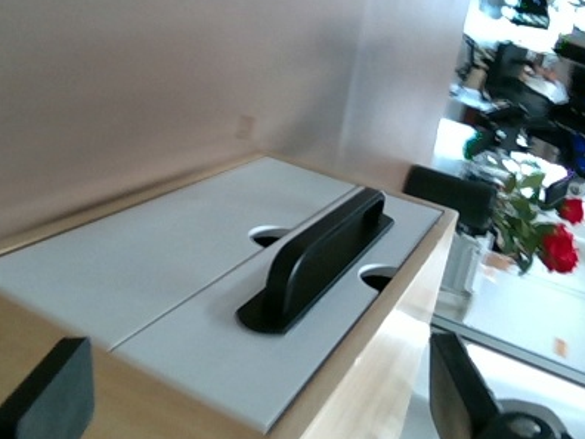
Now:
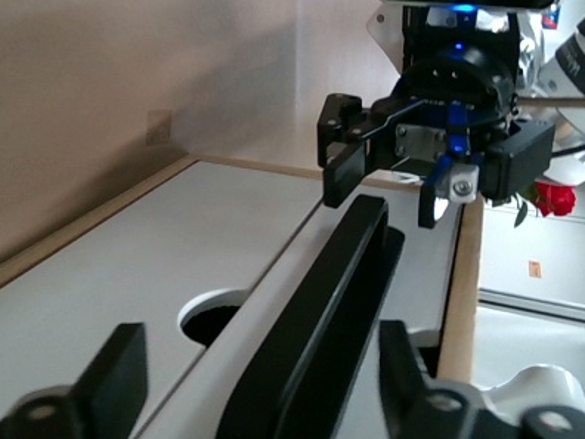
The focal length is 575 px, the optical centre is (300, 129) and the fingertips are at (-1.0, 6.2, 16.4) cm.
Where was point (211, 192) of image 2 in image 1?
[275, 175]
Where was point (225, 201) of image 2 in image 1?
[283, 183]
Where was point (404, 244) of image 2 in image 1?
[394, 227]
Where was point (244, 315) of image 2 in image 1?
[286, 237]
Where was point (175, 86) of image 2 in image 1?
[259, 100]
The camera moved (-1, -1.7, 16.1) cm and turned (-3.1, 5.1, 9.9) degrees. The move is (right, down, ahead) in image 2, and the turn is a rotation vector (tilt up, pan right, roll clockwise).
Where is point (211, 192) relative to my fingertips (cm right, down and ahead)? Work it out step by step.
In image 1: (275, 175)
Lens distortion: small
With the camera's turn undone = (275, 175) rotated by (3.1, -5.1, -9.9) degrees = (229, 152)
Parallax in y = 152 - 192 = -40 px
Pixels from centre = 152 - 129 = 23 px
Depth = (focal length * move down - pixels from centre * move ahead) / parallax = (575 * (-1.7) - 23 * 16.1) / (-40) = (-977.5 - 370.3) / (-40) = -1347.8 / (-40) = 33.7 cm
Right of the camera = (x - centre x) * depth / focal length = (211 - 300) * 33.7 / 575 = -5.2 cm
Down from the camera = (y - centre y) * depth / focal length = (192 - 129) * 33.7 / 575 = 3.7 cm
Offset = (right, down, depth) - fingertips = (-5.2, 3.7, 33.7) - (-1.0, 6.2, 16.4) = (-4.2, -2.5, 17.3) cm
If I closed now, would that point be between the fingertips? no
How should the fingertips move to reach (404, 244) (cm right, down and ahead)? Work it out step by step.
In image 1: (394, 227)
Lens distortion: small
With the camera's turn undone = (394, 227) rotated by (3.1, -5.1, -9.9) degrees = (354, 182)
Parallax in y = 182 - 244 = -62 px
Pixels from centre = 182 - 129 = 53 px
Depth = (focal length * move down - pixels from centre * move ahead) / parallax = (575 * (-1.7) - 53 * 16.1) / (-62) = (-977.5 - 853.3) / (-62) = -1830.8 / (-62) = 29.5 cm
Right of the camera = (x - centre x) * depth / focal length = (404 - 300) * 29.5 / 575 = 5.3 cm
Down from the camera = (y - centre y) * depth / focal length = (244 - 129) * 29.5 / 575 = 5.9 cm
Offset = (right, down, depth) - fingertips = (5.3, 5.9, 29.5) - (-1.0, 6.2, 16.4) = (6.3, -0.3, 13.1) cm
If I closed now, would that point be between the fingertips? no
